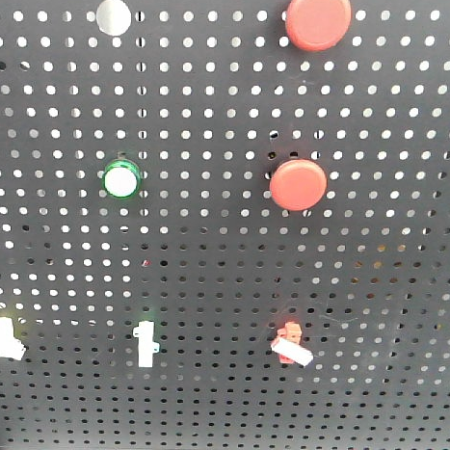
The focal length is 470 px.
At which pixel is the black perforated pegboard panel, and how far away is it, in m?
(90, 218), 0.375 m
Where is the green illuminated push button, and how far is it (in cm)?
(120, 178), 34.6 cm
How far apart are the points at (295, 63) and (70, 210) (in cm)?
19.6
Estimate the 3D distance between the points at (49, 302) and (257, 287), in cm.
17.9
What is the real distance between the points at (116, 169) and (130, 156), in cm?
1.5
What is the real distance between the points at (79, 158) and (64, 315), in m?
0.148
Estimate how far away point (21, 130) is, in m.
0.344
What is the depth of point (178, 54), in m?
0.319
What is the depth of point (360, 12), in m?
0.306
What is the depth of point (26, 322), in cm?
42.7
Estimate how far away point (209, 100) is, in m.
0.331
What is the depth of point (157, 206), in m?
0.369
